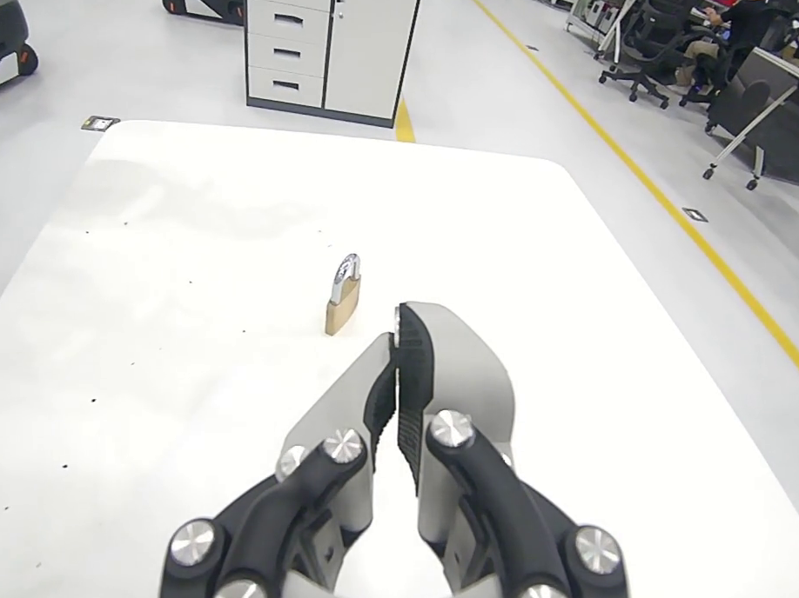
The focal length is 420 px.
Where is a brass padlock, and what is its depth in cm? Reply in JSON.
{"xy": [346, 283], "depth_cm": 31.2}
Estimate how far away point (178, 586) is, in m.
0.07
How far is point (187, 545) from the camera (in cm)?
7.1
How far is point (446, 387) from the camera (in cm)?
10.2
